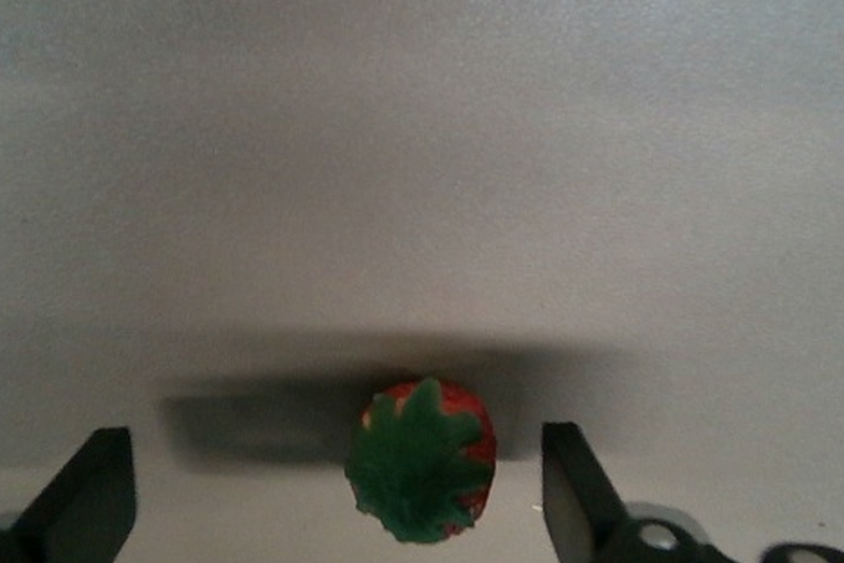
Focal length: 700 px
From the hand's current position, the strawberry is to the right.
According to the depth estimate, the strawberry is five inches from the camera.
